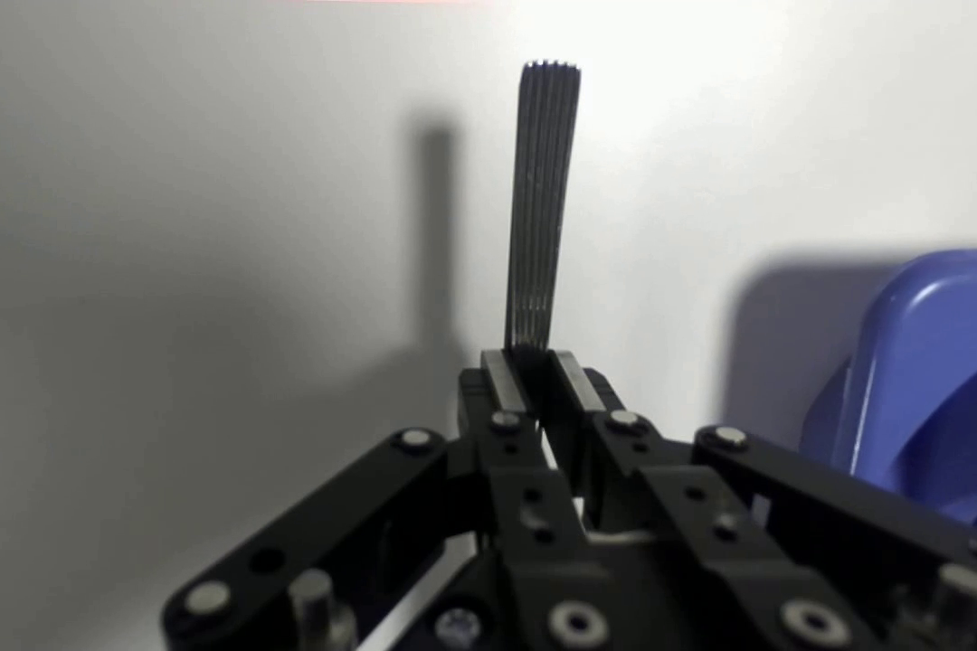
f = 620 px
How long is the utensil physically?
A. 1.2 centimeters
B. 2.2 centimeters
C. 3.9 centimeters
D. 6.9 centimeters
D

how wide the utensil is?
1.2 centimeters

